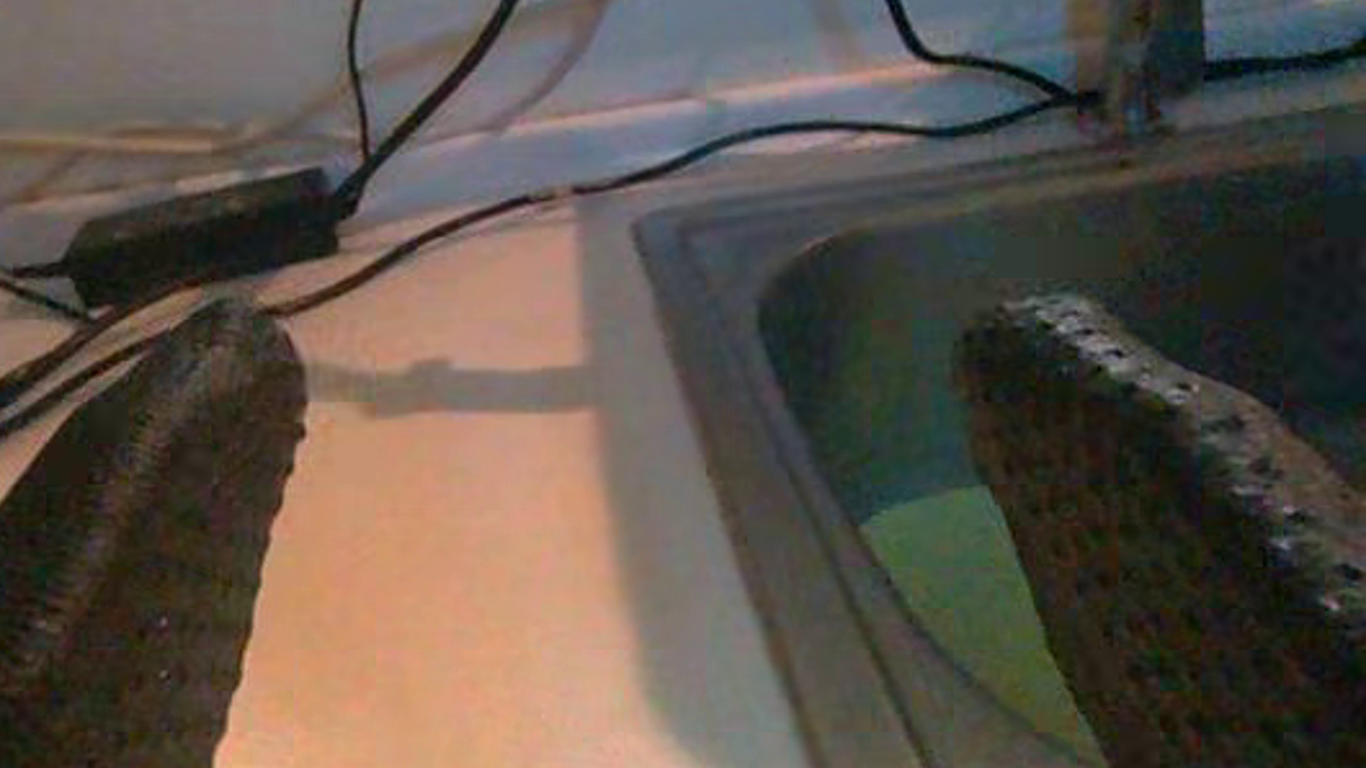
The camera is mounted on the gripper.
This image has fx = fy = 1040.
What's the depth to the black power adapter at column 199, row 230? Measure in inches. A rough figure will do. It's roughly 20 inches from the lens.
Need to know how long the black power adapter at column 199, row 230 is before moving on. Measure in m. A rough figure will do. I'd put the black power adapter at column 199, row 230 at 0.14 meters.
